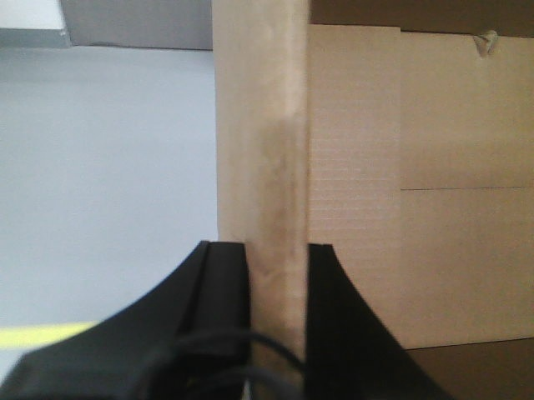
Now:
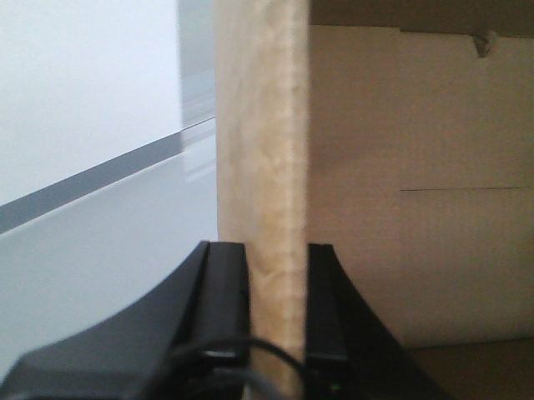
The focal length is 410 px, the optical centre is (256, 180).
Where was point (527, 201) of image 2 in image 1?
[523, 201]
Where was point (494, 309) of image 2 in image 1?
[490, 308]
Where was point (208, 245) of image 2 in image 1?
on the gripper
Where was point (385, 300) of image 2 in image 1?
[382, 299]
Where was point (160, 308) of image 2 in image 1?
on the gripper
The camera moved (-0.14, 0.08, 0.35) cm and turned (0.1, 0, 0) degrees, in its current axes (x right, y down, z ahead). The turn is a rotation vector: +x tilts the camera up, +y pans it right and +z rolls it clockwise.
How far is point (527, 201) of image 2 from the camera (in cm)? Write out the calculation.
In image 1: (523, 201)
Lens distortion: small
Corrected for the turn = (523, 201) rotated by (-0.1, 0, 0) degrees = (523, 202)
Disparity in x = 523 - 527 = -4 px, too small to triangulate
Estimated depth ≈ 35.4 cm
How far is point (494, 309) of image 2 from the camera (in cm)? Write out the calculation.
In image 1: (490, 308)
Lens distortion: small
Corrected for the turn = (490, 308) rotated by (-0.1, 0, 0) degrees = (490, 309)
Disparity in x = 490 - 494 = -4 px, too small to triangulate
Estimated depth ≈ 33.2 cm
